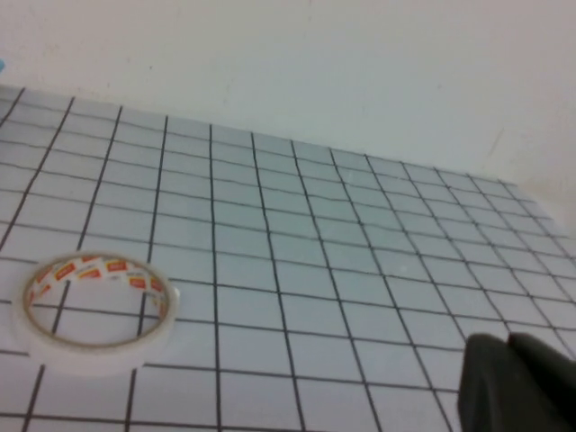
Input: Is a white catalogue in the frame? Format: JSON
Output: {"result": false}
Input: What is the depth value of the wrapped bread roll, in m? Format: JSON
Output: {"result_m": null}
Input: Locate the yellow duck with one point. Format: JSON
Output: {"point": null}
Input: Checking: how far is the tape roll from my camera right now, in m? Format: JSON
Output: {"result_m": 0.354}
